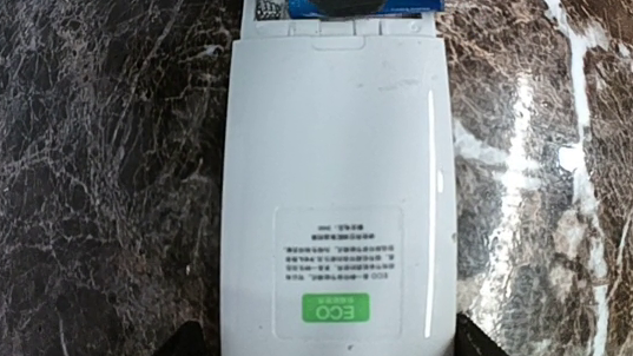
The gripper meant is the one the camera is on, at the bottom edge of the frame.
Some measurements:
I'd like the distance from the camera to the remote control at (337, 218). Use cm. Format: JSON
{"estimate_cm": 8.8}
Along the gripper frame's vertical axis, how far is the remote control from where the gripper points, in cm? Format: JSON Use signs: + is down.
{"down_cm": -3.3}
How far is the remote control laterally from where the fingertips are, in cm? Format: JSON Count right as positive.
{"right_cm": 0.2}
